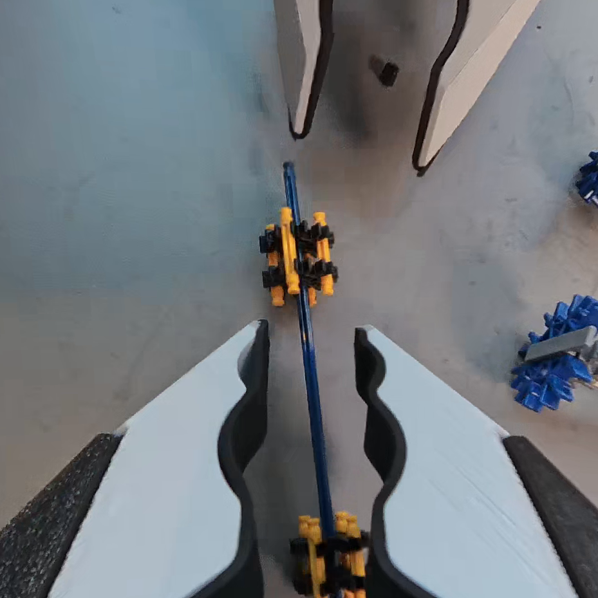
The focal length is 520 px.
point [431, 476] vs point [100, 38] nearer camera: point [431, 476]
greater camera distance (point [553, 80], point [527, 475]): point [553, 80]
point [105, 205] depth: 17.5 centimetres
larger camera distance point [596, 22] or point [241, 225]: point [596, 22]
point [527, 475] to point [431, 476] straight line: 1.6 centimetres
